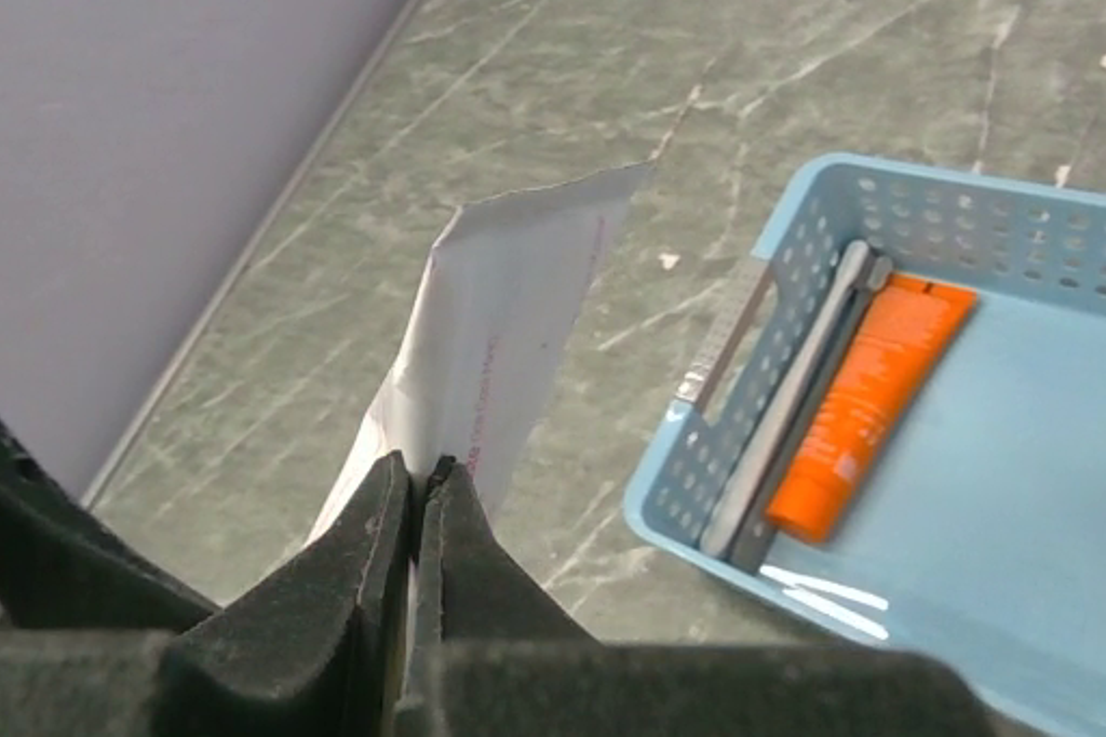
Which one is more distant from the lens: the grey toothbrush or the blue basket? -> The grey toothbrush.
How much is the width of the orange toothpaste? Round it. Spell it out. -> Three centimetres.
